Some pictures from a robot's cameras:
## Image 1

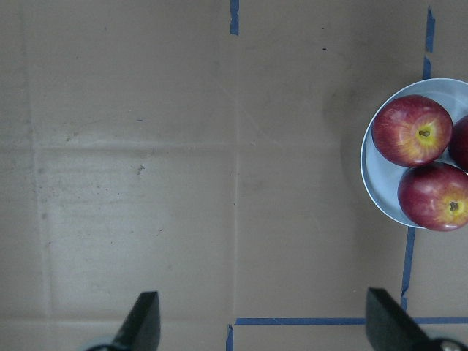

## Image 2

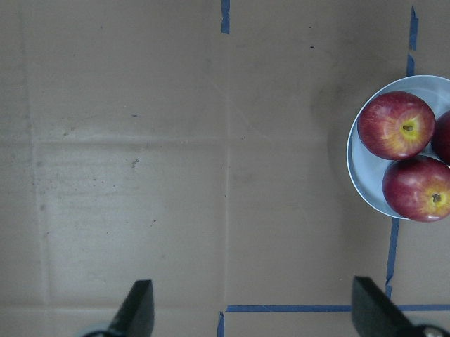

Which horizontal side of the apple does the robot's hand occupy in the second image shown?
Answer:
Left
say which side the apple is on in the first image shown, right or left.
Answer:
Right
